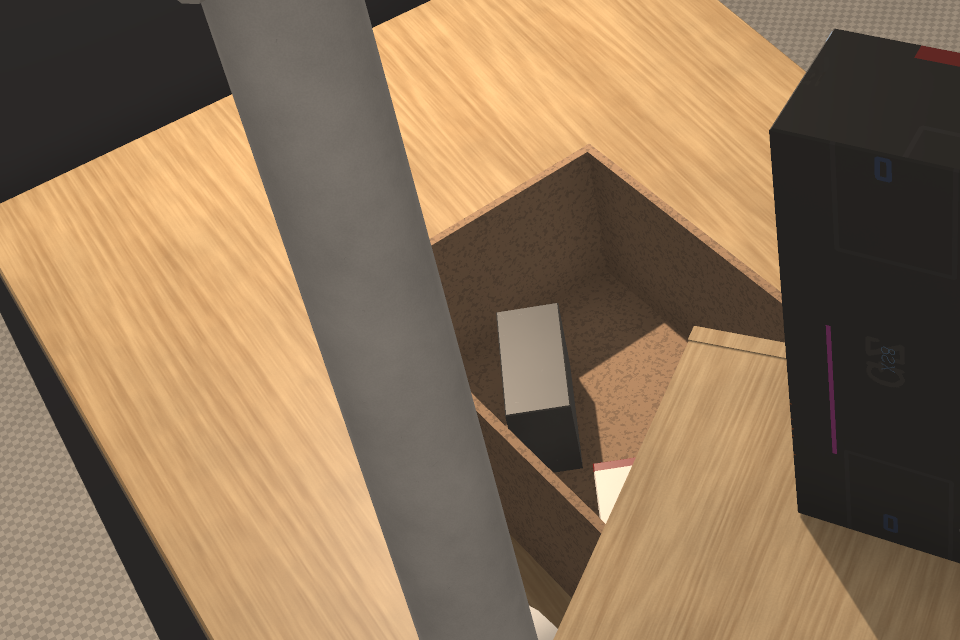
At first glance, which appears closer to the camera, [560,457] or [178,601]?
[560,457]

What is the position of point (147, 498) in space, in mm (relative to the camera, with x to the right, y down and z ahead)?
(-231, 124, 1348)

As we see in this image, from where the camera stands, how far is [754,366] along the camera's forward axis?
0.87 metres

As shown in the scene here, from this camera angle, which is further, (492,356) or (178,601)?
(178,601)

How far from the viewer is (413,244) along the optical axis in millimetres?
804

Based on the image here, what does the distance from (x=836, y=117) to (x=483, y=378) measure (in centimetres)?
73.3

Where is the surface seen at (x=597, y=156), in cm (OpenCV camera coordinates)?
(8.1, -11.3, 133.7)

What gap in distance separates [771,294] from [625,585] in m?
0.46

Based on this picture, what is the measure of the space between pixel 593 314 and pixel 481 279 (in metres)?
0.10

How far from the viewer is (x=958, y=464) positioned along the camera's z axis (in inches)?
28.85

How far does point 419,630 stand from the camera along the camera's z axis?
983mm

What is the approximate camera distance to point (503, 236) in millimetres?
1339

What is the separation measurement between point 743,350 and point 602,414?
1.504 ft

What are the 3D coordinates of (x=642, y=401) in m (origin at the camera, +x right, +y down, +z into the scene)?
(0.111, 0.056, 1.332)

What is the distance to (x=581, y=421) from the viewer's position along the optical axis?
132.8cm

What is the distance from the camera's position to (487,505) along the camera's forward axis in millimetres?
922

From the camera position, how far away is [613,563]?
0.81 meters

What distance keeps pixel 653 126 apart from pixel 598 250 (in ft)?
0.56

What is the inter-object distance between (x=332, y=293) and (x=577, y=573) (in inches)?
17.29

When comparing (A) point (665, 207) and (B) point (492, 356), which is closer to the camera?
(A) point (665, 207)

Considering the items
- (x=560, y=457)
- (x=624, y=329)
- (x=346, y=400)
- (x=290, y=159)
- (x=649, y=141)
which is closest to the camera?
(x=290, y=159)

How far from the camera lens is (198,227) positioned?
1539 millimetres

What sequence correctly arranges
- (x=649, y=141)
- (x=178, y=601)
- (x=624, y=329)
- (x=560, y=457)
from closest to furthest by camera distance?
1. (x=560, y=457)
2. (x=624, y=329)
3. (x=649, y=141)
4. (x=178, y=601)
